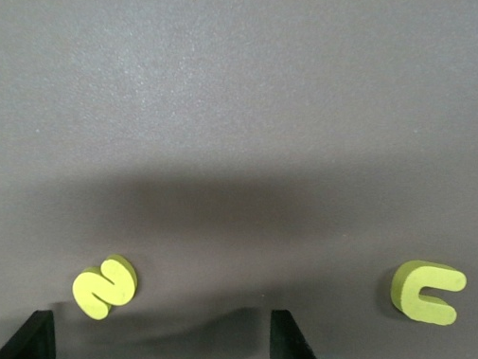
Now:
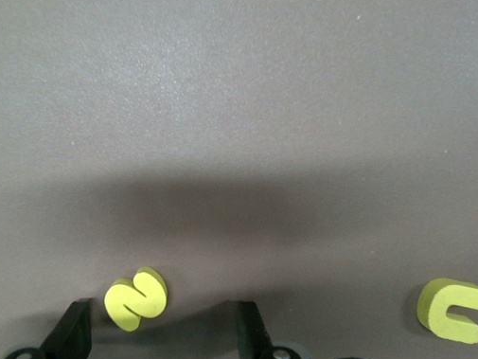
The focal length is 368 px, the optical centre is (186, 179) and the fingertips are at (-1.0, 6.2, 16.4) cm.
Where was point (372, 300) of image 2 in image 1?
[346, 284]
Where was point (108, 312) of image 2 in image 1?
[76, 300]
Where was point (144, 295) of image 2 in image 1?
[112, 282]
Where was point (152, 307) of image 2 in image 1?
[120, 295]
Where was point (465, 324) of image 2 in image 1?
[437, 305]
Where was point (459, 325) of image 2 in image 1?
[432, 306]
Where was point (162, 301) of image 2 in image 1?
[130, 288]
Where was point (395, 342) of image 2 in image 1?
[372, 328]
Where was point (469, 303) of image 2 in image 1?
[442, 284]
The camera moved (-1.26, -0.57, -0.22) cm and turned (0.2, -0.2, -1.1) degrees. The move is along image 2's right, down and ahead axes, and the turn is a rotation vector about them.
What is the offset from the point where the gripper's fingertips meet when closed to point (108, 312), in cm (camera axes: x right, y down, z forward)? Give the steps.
Same point in image 1: (76, 300)
Lens distortion: small
With the camera's turn undone = (76, 300) rotated by (-0.2, 0.2, 1.1) degrees = (75, 299)
Disparity in x = 75 - 108 = -33 px
Pixels from centre = 75 - 186 = -111 px
Depth = (focal length * move right - pixels from centre * move ahead) / disparity = (368 * (-1.26) - (-111) * (-0.22)) / (-33) = (-463.68 - 24.42) / (-33) = -488.1 / (-33) = 14.8 cm
Right of the camera = (x - centre x) * depth / focal length = (108 - 186) * 14.8 / 368 = -3.1 cm
Down from the camera = (y - centre y) * depth / focal length = (312 - 179) * 14.8 / 368 = 5.3 cm
Offset = (right, down, depth) - fingertips = (-3.1, 5.3, 14.8) - (-1.0, 6.2, 16.4) = (-2.1, -0.9, -1.6) cm
Between the fingers? maybe
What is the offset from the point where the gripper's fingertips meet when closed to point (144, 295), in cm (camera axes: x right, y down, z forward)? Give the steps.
Same point in image 1: (112, 282)
Lens distortion: small
With the camera's turn undone = (112, 282) rotated by (-0.2, 0.2, 1.1) degrees = (111, 282)
Disparity in x = 111 - 144 = -33 px
Pixels from centre = 111 - 186 = -75 px
Depth = (focal length * move right - pixels from centre * move ahead) / disparity = (368 * (-1.26) - (-75) * (-0.22)) / (-33) = (-463.68 - 16.5) / (-33) = -480.18 / (-33) = 14.6 cm
Right of the camera = (x - centre x) * depth / focal length = (144 - 186) * 14.6 / 368 = -1.7 cm
Down from the camera = (y - centre y) * depth / focal length = (295 - 179) * 14.6 / 368 = 4.6 cm
Offset = (right, down, depth) - fingertips = (-1.7, 4.6, 14.6) - (-1.0, 6.2, 16.4) = (-0.7, -1.6, -1.8) cm
Between the fingers? no
